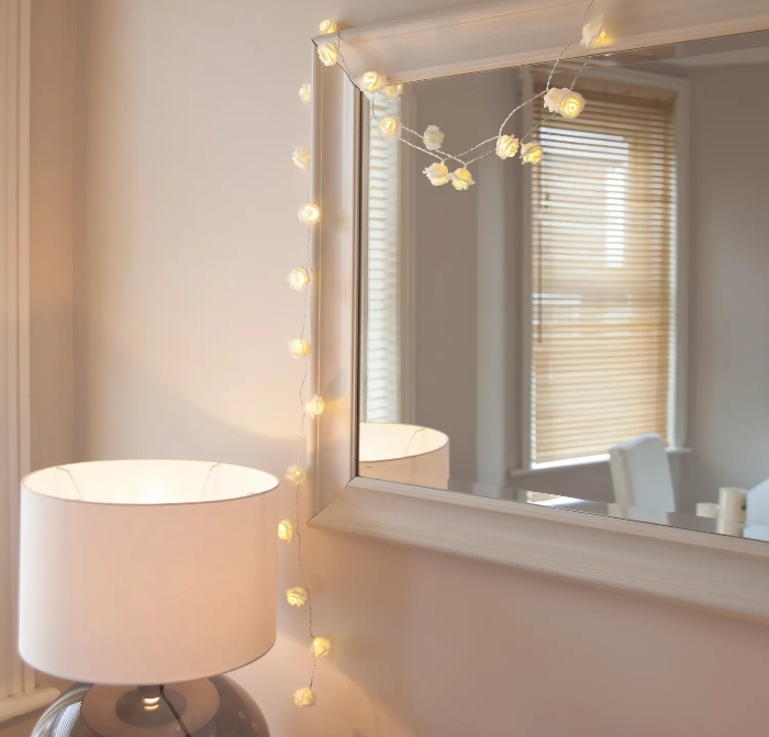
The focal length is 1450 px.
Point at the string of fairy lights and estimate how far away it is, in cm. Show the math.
Position in the image: (437, 176)
Edge pixels: (294, 698), (591, 0)
Size in the image = √((591 − 294)² + (698 − 0)²) = 759 px
Actual size ≈ 111.1 cm
Distance from the camera = focal length × actual size ÷ size in the image = 1450 × 111.1 ÷ 759 = 212.2 cm
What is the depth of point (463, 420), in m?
2.102
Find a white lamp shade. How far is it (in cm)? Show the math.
Position in the image: (146, 570)
Edge pixels: (21, 583), (276, 555)
Size in the image = √((276 − 21)² + (583 − 555)²) = 257 px
Actual size ≈ 35.5 cm
Distance from the camera = focal length × actual size ÷ size in the image = 1450 × 35.5 ÷ 257 = 200.3 cm
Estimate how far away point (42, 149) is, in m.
2.678
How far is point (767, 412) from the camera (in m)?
1.834
